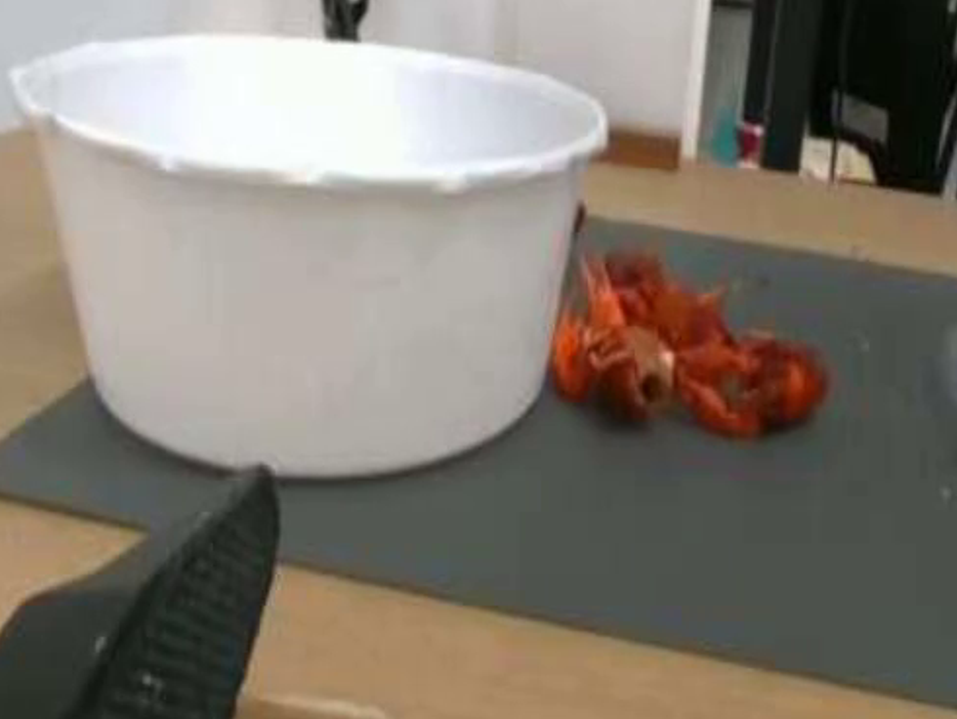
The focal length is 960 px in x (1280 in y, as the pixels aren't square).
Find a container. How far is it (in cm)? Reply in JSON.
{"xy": [317, 231], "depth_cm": 29.2}
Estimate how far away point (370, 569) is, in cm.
29.8
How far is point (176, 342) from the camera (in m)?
0.312
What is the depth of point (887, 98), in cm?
246.6
